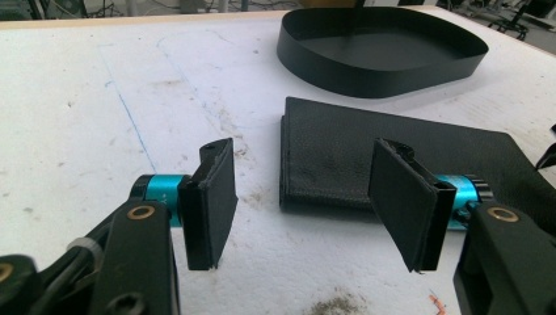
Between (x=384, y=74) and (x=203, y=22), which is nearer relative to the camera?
(x=384, y=74)

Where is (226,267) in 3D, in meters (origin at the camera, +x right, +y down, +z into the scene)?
(-0.025, 0.053, 0.137)

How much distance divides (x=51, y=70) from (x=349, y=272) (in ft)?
0.880

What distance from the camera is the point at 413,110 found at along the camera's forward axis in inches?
10.75

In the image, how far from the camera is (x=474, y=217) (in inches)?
2.59

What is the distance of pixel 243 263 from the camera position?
14.0 cm

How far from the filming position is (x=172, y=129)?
20.0cm

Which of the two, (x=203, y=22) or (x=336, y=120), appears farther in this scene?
(x=203, y=22)

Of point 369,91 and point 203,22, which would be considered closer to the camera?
point 369,91

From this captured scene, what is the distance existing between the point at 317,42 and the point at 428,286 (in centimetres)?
29.4

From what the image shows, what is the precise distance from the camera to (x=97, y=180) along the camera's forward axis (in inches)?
6.29

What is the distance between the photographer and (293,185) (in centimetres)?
16.3

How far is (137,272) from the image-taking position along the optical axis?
5.0 centimetres

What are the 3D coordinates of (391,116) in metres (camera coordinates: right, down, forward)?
(0.092, -0.033, 0.230)

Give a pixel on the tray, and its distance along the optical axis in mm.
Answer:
(380,53), 363 mm

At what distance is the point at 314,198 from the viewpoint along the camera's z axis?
16.1 centimetres

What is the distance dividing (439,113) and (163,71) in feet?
0.869

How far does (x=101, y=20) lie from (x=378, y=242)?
1.160 feet
